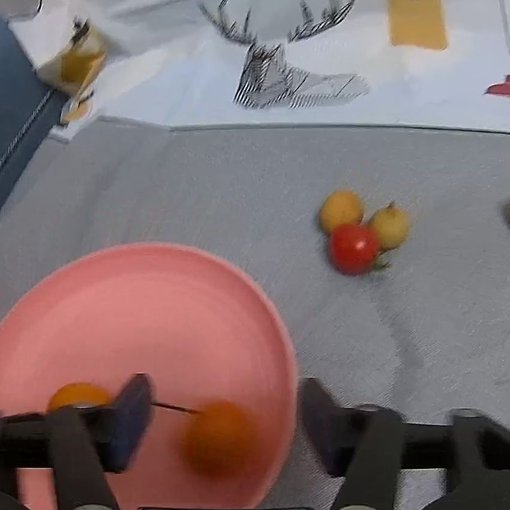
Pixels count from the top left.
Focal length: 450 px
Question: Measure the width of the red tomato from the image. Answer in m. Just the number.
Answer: 0.032

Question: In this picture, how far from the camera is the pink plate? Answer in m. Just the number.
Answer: 0.282

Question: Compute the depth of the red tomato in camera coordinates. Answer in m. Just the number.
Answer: 0.263

